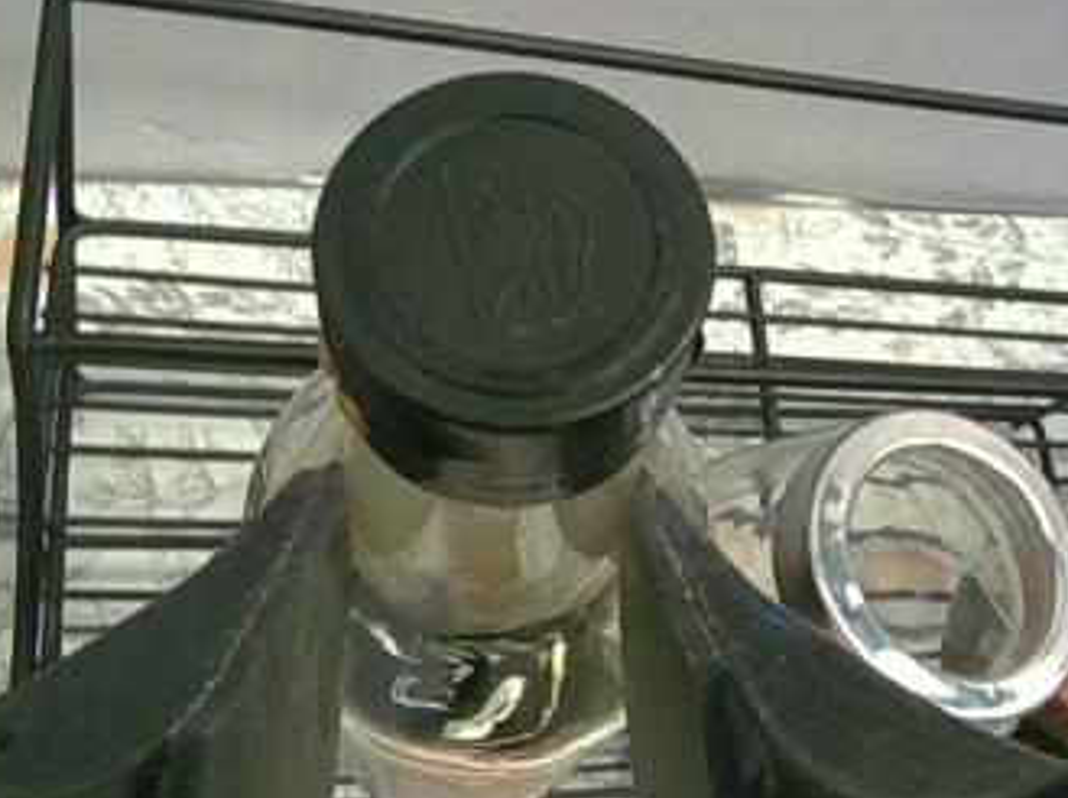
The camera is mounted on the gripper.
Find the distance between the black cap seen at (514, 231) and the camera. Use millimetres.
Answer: Roughly 101 mm from the viewpoint.
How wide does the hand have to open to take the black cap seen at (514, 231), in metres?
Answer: I'd say 0.031 m.
